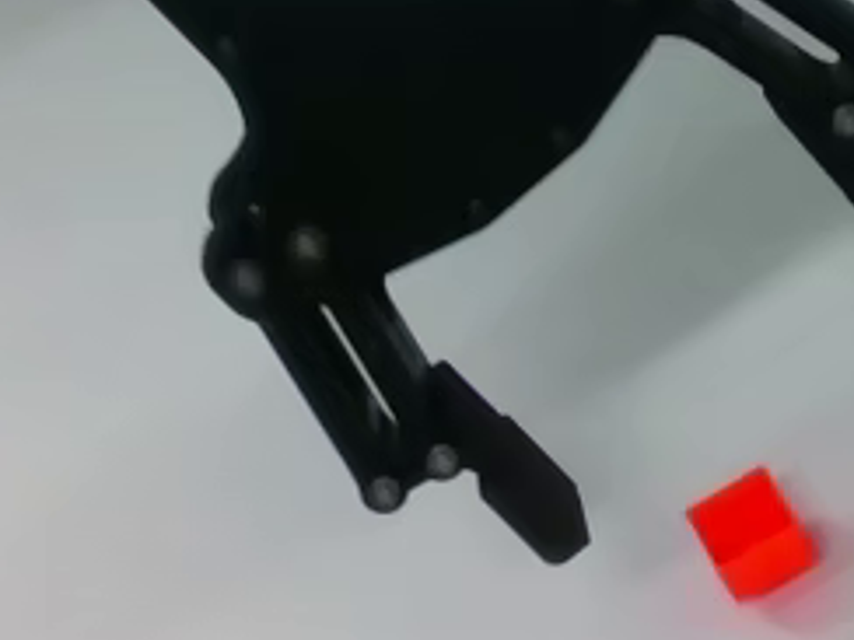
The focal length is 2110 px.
How wide do my fingers need to spread to hold the block, in cm? Tell me briefly.
Answer:
Around 1.6 centimeters across.
